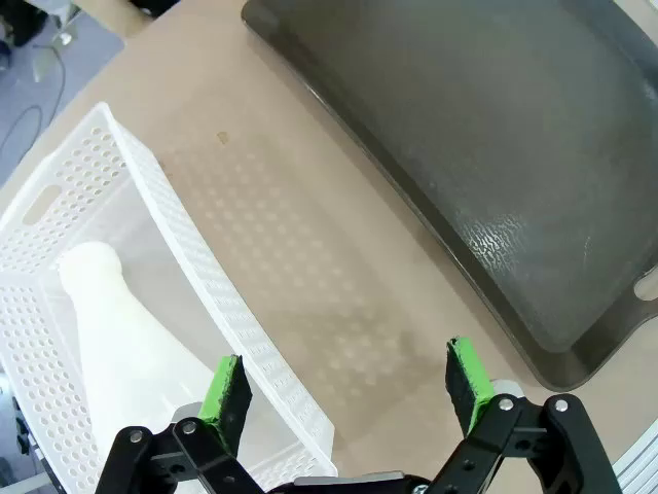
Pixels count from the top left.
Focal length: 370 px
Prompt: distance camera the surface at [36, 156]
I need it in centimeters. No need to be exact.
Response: Measured from the camera, the surface at [36, 156] is 31 centimeters away.

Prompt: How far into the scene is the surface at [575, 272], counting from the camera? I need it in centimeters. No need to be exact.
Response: From the viewpoint of this photo, the surface at [575, 272] is 22 centimeters away.

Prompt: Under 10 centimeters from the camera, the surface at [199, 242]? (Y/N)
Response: N.

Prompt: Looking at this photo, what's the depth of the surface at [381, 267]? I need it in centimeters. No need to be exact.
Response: The surface at [381, 267] appears at a camera distance of 24 centimeters.

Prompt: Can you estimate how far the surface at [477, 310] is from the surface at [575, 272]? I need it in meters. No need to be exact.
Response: The 3D distance between the surface at [575, 272] and the surface at [477, 310] comes to 0.08 meters.

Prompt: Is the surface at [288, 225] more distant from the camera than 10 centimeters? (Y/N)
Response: Y.

